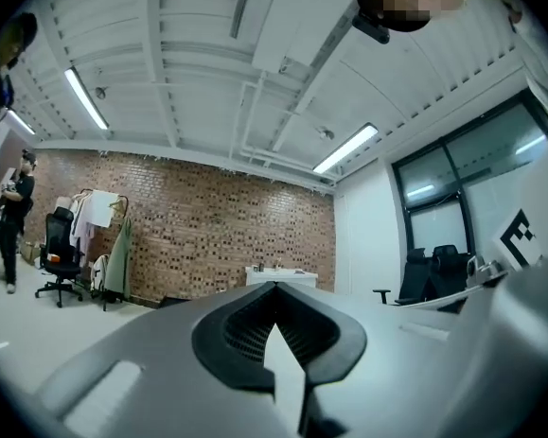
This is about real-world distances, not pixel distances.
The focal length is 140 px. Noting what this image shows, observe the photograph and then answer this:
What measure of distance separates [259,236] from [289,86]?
2194 mm

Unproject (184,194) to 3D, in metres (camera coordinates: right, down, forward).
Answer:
(-1.468, -0.396, 2.092)

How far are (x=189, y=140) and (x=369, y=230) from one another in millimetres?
3628

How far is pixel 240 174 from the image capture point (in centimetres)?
250.6

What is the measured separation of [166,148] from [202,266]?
218.7 cm

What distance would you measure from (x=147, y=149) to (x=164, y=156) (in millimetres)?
412

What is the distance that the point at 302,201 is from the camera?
2.854 meters

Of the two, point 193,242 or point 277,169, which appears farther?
point 277,169

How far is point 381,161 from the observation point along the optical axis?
79.62 inches

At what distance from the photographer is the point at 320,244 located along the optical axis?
279.0 cm

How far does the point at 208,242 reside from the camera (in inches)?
82.07

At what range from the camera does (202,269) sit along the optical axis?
6.464 feet

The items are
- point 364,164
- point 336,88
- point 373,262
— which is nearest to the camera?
point 336,88

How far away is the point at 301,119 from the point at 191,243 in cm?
246.1

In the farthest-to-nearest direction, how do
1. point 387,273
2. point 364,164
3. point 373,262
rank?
point 364,164 → point 373,262 → point 387,273

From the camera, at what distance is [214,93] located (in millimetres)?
1408

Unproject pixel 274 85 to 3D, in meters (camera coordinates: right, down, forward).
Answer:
(0.014, -1.602, 1.331)

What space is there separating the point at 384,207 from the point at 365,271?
1.109 metres

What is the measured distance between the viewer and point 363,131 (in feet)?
4.547

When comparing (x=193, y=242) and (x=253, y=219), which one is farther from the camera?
(x=253, y=219)

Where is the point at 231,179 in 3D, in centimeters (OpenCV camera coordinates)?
(-75.6, -70.6, 242.5)

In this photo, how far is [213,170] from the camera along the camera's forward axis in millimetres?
2341
